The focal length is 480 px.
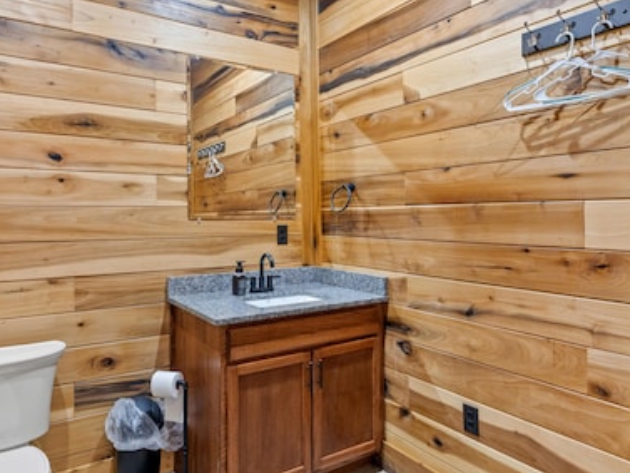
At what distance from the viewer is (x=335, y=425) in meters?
2.25

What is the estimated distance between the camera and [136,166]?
7.43 feet

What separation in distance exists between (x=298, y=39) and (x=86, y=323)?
1.94 meters

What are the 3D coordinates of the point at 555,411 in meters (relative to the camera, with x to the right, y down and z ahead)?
(0.85, 0.62, 1.77)

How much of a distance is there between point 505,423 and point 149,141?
1.99m

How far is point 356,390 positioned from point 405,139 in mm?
1221

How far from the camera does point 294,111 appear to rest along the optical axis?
110 inches

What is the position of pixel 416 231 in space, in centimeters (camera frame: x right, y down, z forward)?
(47, -3, 226)

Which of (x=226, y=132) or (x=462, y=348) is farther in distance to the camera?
(x=226, y=132)

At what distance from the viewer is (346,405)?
2.30 m

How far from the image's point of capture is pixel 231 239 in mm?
2557

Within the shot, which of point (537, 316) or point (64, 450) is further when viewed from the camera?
point (64, 450)

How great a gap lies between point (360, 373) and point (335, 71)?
1.65m

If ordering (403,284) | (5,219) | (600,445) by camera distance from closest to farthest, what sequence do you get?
(600,445) < (5,219) < (403,284)

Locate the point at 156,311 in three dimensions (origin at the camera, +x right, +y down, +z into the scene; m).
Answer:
(-0.79, 0.37, 2.34)

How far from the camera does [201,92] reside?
243 cm

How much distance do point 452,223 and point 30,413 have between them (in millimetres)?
1881

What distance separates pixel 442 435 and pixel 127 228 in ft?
5.66

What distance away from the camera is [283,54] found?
2.73m

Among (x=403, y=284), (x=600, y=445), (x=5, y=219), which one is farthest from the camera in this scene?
(x=403, y=284)

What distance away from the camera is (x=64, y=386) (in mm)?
2115

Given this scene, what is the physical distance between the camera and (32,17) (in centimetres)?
199

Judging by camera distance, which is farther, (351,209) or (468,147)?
(351,209)
